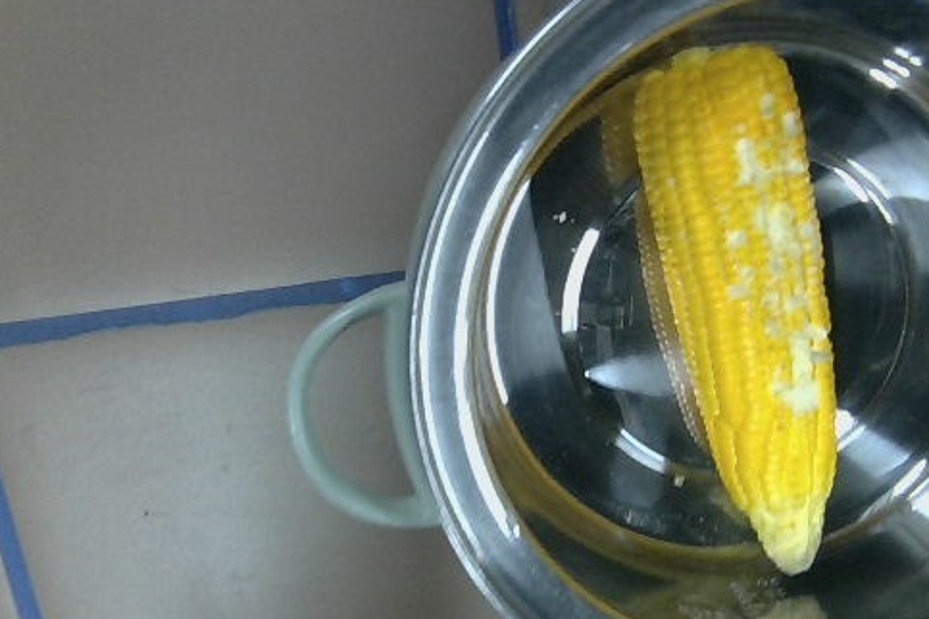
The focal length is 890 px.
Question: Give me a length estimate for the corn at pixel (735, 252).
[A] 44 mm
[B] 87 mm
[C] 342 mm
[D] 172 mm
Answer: D

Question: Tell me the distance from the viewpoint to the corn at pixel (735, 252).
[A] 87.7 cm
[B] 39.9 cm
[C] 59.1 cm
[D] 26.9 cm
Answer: D

